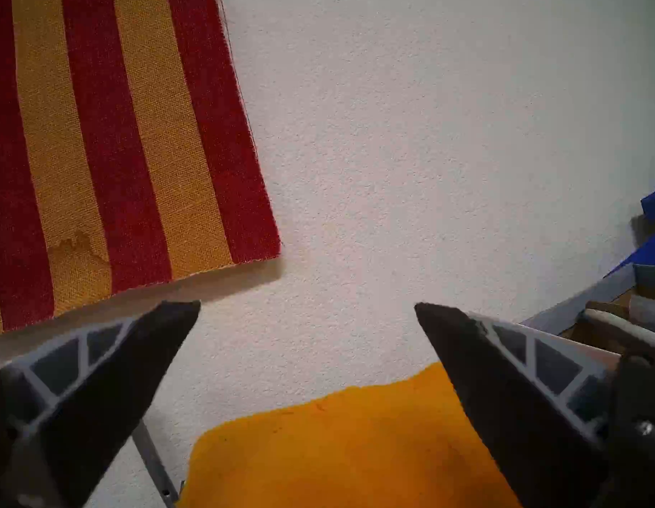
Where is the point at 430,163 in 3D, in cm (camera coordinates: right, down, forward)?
(11.3, -9.7, 37.3)

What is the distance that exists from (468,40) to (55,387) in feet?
1.618

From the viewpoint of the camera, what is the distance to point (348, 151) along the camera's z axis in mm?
342

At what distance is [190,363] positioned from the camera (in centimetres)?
29.7

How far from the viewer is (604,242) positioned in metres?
0.469

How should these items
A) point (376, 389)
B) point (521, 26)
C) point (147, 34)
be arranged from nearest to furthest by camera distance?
point (376, 389), point (147, 34), point (521, 26)

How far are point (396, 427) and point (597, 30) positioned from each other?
2.266ft

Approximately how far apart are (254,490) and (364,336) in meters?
0.219

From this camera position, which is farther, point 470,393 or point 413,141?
point 413,141

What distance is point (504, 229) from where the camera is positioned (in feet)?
1.330

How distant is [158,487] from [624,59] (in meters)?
0.875

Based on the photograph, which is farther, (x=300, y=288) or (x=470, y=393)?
(x=300, y=288)

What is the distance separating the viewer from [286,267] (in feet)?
1.062

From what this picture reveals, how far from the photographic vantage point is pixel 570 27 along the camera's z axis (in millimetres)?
457

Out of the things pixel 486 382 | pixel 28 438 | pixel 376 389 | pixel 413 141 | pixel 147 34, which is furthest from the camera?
pixel 413 141

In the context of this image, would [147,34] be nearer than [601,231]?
Yes

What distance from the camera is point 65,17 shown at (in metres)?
0.245

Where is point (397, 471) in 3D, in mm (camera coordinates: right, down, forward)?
(29, 88, 140)

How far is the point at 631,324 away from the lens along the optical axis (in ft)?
0.828

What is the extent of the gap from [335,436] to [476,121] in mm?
369

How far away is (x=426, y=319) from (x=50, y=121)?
326 millimetres

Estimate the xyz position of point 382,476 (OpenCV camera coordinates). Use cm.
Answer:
(2.3, 8.9, 13.8)

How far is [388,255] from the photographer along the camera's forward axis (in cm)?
35.7
